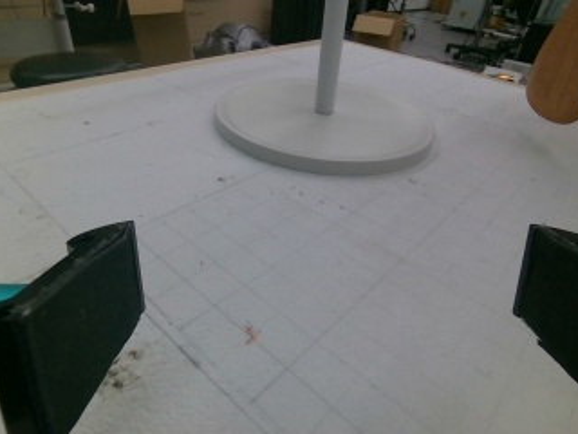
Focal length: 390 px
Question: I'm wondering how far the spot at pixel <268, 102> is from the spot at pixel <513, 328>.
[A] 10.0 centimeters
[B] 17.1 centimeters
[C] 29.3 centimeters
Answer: C

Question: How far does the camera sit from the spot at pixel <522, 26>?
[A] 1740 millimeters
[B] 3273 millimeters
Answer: B

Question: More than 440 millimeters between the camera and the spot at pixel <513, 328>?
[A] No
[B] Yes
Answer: A

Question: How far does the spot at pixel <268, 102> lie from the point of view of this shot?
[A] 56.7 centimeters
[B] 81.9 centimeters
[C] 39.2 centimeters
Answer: C

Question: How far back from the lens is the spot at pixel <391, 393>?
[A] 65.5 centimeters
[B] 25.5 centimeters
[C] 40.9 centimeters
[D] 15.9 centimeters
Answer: D

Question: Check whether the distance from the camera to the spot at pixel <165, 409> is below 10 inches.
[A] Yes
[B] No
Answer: A

